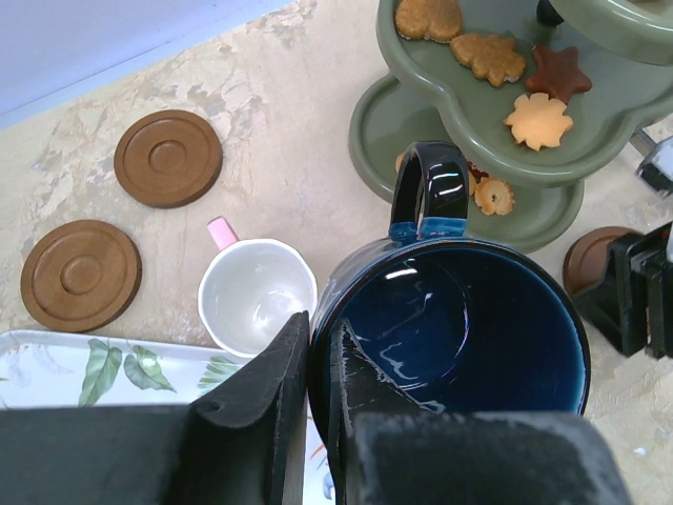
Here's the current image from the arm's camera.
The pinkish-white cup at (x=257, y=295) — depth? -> about 0.322 metres
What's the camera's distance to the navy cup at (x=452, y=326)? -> about 0.179 metres
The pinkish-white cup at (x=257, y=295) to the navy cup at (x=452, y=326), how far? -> about 0.183 metres
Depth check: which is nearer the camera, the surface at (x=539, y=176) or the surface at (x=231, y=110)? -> the surface at (x=539, y=176)
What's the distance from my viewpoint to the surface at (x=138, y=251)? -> about 0.401 metres
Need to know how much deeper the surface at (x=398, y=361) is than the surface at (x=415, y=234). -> about 0.039 metres
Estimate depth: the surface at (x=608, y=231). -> about 0.407 metres
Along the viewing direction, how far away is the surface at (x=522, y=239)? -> about 0.404 metres
